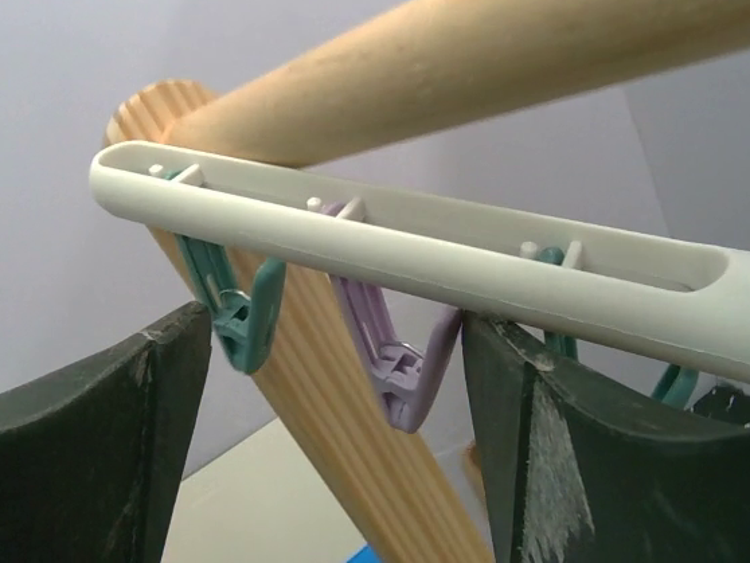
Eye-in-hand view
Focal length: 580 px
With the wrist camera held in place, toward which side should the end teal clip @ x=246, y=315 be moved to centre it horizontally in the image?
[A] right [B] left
[A] right
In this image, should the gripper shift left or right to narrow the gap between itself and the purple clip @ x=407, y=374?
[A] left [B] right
[B] right
